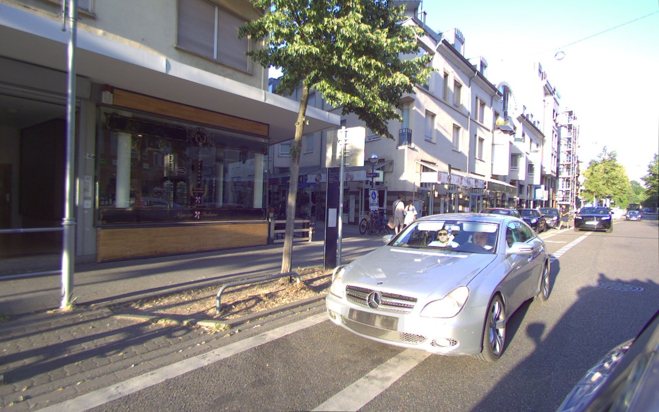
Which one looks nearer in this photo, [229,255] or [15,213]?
[229,255]

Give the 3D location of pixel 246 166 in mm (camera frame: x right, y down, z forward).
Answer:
(-8513, -3732, 36923)

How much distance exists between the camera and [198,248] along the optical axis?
8843 mm

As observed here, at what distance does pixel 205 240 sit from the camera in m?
8.97

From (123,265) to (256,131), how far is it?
503cm

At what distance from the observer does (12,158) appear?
10.3m

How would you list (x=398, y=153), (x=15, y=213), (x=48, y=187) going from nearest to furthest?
(x=48, y=187) < (x=15, y=213) < (x=398, y=153)

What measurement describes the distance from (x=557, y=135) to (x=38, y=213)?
54847 millimetres

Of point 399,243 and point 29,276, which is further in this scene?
point 29,276

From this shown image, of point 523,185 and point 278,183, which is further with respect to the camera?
point 523,185

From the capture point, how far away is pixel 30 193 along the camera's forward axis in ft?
34.9

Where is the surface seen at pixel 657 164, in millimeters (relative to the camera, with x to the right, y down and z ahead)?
(57452, -6229, 58889)

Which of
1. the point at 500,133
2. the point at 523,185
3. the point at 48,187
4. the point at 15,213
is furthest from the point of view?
the point at 523,185

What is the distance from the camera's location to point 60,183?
8834 mm

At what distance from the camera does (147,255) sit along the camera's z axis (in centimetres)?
787

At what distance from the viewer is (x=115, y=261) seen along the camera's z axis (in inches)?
287

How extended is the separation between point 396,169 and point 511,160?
799 inches

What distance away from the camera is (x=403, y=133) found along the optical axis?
18.0m

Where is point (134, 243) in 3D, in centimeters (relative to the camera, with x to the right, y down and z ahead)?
(-430, 91, 769)

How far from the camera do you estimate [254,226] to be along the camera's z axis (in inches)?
400

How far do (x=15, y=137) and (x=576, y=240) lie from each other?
70.2 feet

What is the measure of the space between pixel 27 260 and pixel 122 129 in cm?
303

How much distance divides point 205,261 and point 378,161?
510 inches
